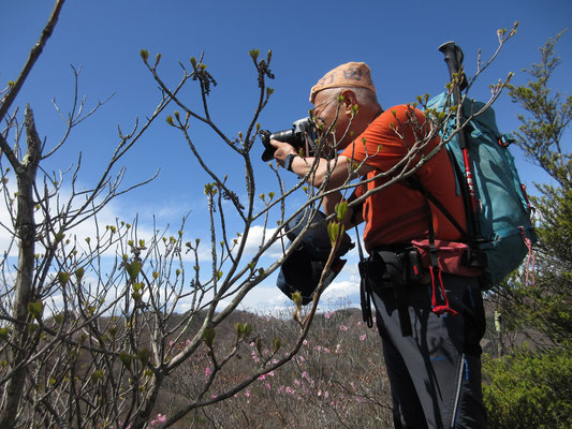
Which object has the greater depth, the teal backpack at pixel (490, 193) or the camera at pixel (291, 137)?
camera
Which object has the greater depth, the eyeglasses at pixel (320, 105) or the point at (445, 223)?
eyeglasses at pixel (320, 105)
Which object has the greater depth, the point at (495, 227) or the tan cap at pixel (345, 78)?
tan cap at pixel (345, 78)
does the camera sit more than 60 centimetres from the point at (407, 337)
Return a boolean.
true
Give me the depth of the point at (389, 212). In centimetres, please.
123.1
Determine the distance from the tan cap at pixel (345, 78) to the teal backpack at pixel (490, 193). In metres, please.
0.534
